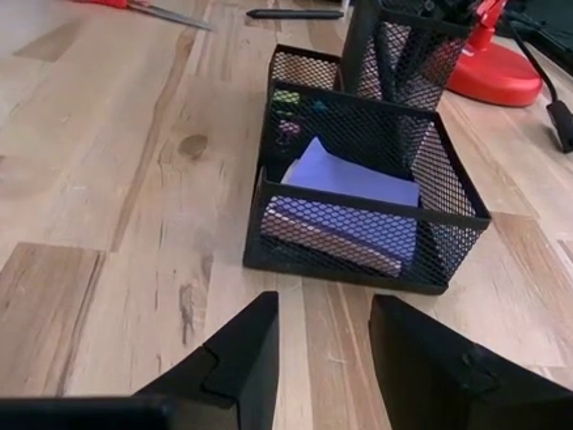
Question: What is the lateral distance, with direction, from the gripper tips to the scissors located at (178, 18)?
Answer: Left by 127 mm

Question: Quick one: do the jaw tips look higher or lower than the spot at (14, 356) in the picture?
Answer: Higher

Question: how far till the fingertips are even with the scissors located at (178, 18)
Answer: 398 mm

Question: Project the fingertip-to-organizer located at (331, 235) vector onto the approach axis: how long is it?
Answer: 99 mm

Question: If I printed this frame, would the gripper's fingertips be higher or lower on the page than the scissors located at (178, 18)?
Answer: Lower

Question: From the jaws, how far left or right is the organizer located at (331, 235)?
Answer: Right by 10 mm

